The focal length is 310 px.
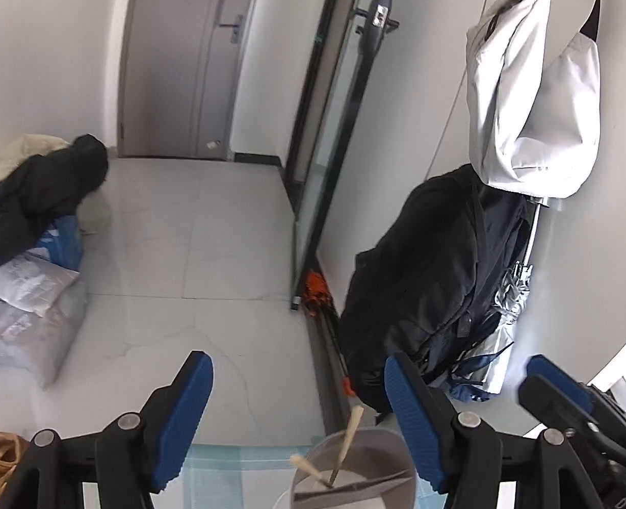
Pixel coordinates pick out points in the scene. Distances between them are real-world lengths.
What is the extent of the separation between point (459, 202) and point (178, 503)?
0.531 meters

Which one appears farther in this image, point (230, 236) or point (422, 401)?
point (230, 236)

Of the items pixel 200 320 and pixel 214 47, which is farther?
pixel 214 47

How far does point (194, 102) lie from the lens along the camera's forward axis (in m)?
1.909

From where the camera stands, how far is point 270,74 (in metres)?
1.911

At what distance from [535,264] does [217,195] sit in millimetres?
1668

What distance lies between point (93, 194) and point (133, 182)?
1.698ft

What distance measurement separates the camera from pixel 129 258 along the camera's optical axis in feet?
3.736

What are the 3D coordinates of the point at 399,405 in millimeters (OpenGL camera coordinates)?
(32, -54, -102)

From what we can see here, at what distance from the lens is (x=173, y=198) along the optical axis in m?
1.608

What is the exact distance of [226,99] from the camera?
1.956m

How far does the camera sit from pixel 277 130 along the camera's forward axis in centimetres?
218.4

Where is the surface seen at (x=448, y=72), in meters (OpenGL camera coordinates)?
(0.303, 0.408, -0.566)

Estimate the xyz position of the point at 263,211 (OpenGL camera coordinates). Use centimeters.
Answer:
(-27.1, 23.5, -170.4)

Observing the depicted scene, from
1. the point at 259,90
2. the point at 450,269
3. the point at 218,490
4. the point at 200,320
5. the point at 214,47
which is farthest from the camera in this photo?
the point at 259,90

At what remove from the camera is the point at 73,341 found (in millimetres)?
756

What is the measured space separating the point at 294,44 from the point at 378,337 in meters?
2.059

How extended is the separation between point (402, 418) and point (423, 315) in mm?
327

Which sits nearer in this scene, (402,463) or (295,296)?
(402,463)

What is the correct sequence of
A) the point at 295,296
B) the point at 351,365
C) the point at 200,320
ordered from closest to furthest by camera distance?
the point at 351,365, the point at 200,320, the point at 295,296

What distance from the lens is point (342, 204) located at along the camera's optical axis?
1.080 meters

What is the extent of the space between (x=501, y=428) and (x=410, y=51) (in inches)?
34.58

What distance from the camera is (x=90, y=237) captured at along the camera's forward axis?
1.172 metres
